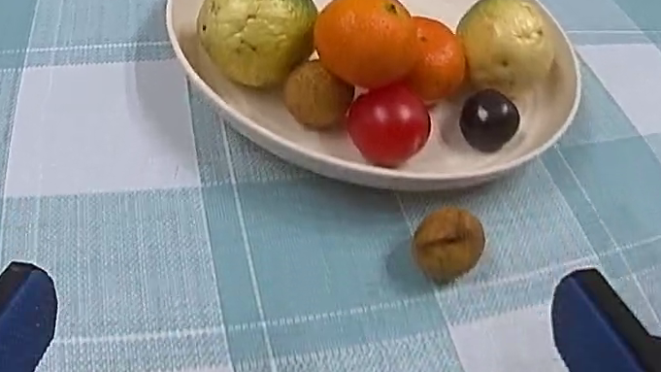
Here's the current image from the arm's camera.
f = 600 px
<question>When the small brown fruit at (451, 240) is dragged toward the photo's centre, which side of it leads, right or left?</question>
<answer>left</answer>
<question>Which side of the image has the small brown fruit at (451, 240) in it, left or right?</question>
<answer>right</answer>
